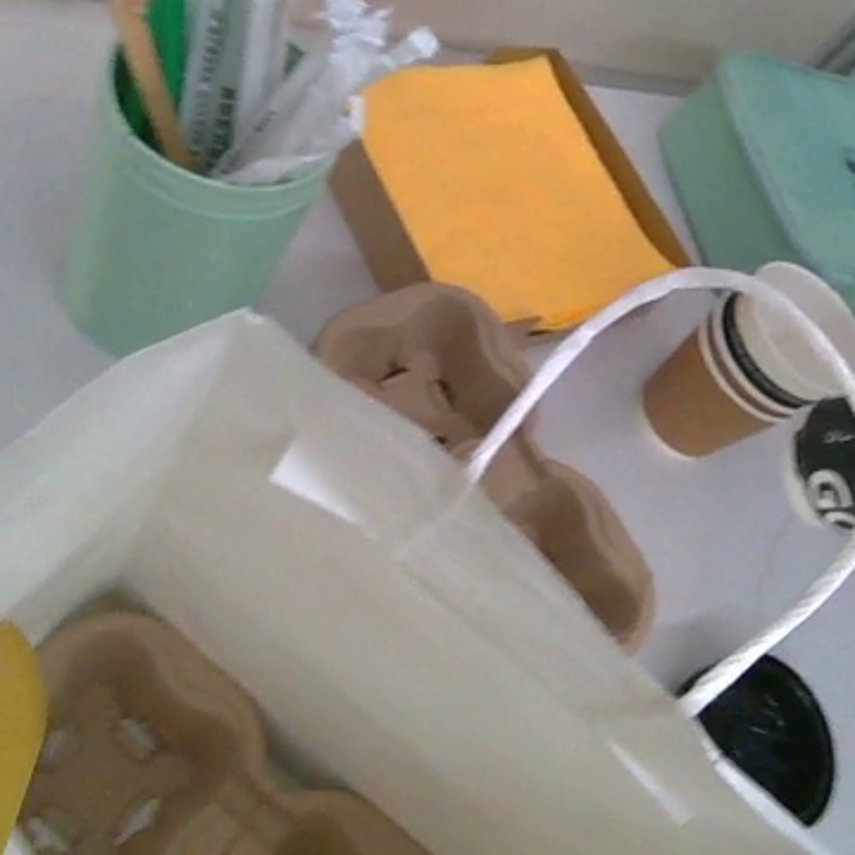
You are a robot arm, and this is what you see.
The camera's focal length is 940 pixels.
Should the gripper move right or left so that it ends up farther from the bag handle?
left
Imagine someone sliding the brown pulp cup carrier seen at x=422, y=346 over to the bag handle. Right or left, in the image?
right
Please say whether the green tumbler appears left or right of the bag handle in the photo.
left
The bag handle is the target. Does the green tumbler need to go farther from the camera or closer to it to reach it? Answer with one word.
closer
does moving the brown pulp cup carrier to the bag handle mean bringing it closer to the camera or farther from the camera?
closer
